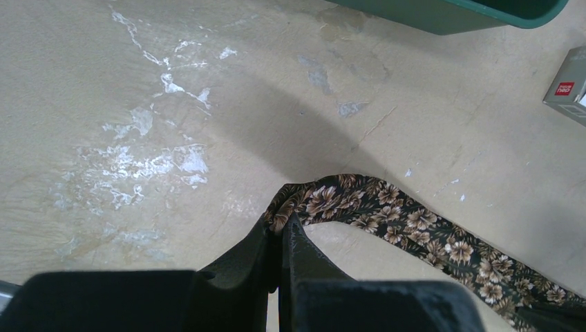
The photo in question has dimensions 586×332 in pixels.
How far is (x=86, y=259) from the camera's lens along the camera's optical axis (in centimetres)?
24.0

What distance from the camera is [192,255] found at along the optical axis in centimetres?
25.7

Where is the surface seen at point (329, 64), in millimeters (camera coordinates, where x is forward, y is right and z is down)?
(241, 26, -85)

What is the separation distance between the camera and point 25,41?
0.197 metres

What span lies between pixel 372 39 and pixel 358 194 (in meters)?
0.132

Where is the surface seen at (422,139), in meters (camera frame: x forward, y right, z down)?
(0.275, 0.116, -0.027)

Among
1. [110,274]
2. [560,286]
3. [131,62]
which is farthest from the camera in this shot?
[560,286]

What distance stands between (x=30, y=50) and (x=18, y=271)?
0.168 metres

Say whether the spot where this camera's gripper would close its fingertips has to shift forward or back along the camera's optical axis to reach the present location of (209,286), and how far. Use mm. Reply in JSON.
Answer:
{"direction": "back", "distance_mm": 107}

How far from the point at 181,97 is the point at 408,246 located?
250 mm

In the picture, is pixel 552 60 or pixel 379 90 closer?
pixel 379 90

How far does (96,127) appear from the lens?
218mm

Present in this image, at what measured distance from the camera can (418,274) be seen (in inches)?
12.30

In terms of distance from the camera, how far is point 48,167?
21.8 centimetres

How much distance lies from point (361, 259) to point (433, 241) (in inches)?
3.03

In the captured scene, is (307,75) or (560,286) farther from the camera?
(560,286)

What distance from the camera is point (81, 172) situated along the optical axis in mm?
223

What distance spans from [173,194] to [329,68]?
163 millimetres

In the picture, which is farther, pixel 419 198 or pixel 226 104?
pixel 419 198

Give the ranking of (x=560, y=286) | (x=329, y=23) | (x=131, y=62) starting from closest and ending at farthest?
(x=131, y=62) → (x=329, y=23) → (x=560, y=286)

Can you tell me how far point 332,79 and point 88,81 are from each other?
0.182m

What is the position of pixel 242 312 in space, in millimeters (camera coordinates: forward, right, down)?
(51, -9, 25)

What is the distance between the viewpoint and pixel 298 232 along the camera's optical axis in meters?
0.116

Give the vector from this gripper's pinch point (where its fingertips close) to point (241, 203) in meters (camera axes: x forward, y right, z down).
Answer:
(0.106, -0.040, 0.004)

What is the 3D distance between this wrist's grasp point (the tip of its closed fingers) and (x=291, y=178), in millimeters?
111

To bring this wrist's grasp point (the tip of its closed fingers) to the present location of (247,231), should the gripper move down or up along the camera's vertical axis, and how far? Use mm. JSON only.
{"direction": "down", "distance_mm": 30}

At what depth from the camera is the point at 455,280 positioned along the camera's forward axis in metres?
0.322
